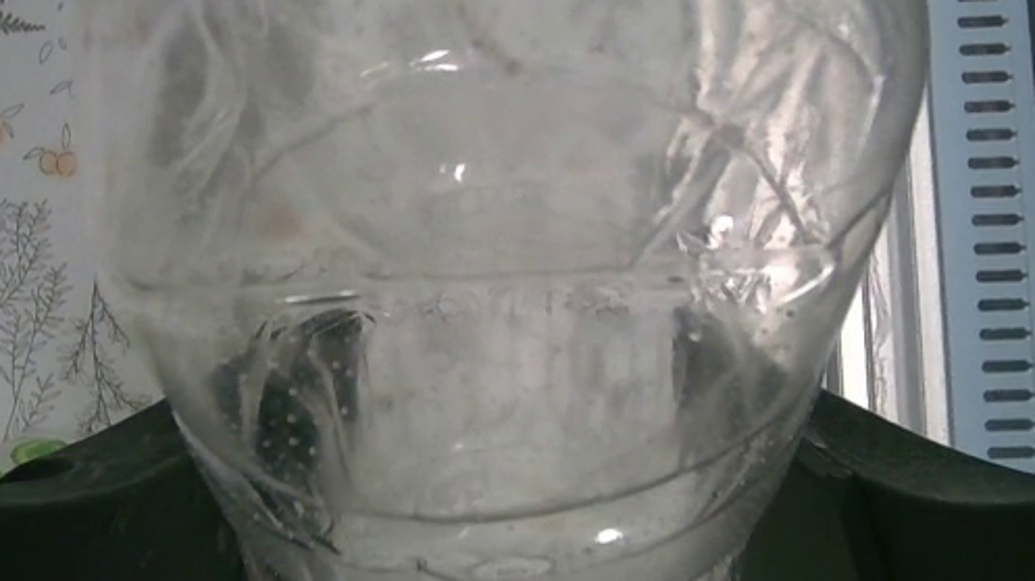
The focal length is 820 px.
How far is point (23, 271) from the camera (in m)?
0.33
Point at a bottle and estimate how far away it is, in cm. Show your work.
Pixel: (507, 42)
Edge pixels: (92, 214), (884, 214)
Size in the image = 884 - 92 = 792 px
Actual size ≈ 31.5 cm
Distance from the camera = focal length × actual size / size in the image = 820 × 31.5 / 792 = 32.6 cm
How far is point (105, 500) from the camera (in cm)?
6.4
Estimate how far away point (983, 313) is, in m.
0.31
